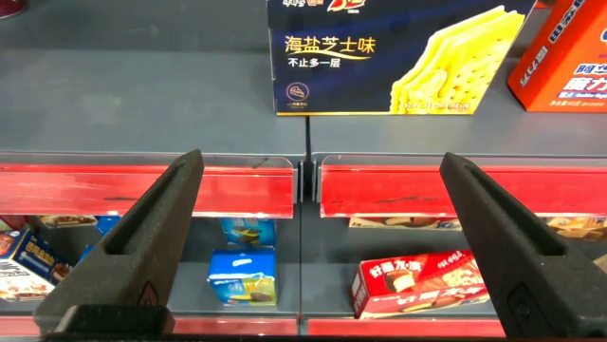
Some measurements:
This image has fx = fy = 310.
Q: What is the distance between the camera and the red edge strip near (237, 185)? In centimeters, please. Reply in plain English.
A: Along the camera's viewing axis, the red edge strip near (237, 185) is 22.3 cm out.
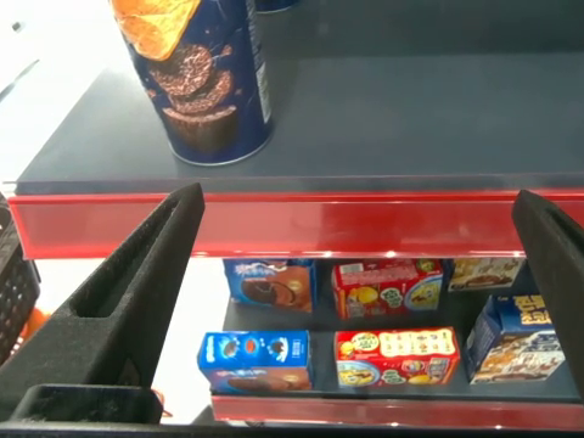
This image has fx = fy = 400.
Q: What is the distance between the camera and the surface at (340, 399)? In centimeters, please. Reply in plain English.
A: Along the camera's viewing axis, the surface at (340, 399) is 50.9 cm out.
